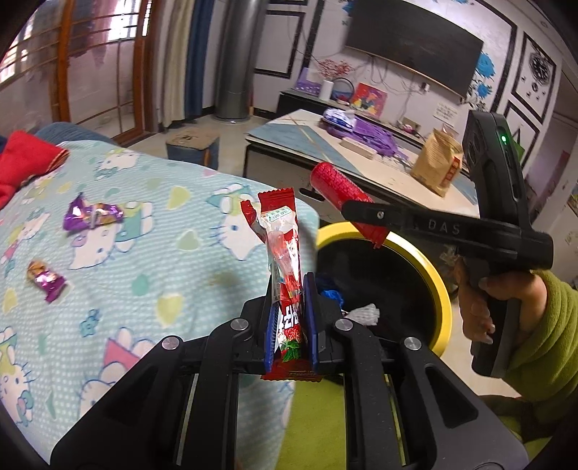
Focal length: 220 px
<question>Given the red snack wrapper at <284, 253> and pixel <134, 372>, return the one farther from the camera. Tell me briefly.</question>
<answer>The red snack wrapper at <284, 253> is more distant.</answer>
<question>Can you measure pixel <334, 51> to the red snack wrapper at <284, 253>? Round it. Tell me briefly.</question>
<answer>Straight line: 231 centimeters.</answer>
<question>Quick check: how far is pixel <336, 291> from pixel <115, 321>? Round it. Tell me briefly.</question>
<answer>Close to 43 centimeters.</answer>
